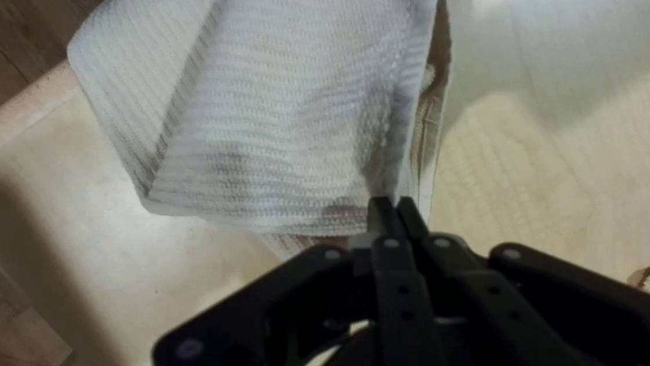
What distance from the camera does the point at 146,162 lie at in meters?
0.273

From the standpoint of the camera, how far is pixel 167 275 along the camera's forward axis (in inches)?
12.02

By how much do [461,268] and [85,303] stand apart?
29.8 cm

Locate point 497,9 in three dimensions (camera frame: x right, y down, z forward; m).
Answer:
(0.103, -0.104, 0.258)

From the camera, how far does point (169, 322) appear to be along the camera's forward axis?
0.316m

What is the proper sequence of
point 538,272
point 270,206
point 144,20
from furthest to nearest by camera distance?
1. point 144,20
2. point 270,206
3. point 538,272

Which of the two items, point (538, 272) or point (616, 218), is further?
point (616, 218)

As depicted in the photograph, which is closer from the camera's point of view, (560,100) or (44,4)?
(560,100)

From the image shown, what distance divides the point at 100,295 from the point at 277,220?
210 millimetres

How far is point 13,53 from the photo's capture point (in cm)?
101.6

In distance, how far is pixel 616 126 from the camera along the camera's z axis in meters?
0.279

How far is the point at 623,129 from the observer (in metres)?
0.280

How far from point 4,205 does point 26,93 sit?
0.080 m

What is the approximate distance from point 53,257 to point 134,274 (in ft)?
0.189

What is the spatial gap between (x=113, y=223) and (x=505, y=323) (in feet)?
0.905

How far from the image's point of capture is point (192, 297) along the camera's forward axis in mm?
310

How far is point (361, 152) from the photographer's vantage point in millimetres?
169

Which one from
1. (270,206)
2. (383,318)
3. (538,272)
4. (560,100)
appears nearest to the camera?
(383,318)

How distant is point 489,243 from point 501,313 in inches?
8.81

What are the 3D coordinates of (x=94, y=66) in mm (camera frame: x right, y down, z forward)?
(-138, -70, 254)

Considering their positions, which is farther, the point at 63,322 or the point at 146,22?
the point at 63,322

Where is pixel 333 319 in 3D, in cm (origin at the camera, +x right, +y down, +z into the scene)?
(0.2, 4.0, 12.3)

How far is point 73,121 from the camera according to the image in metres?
0.272
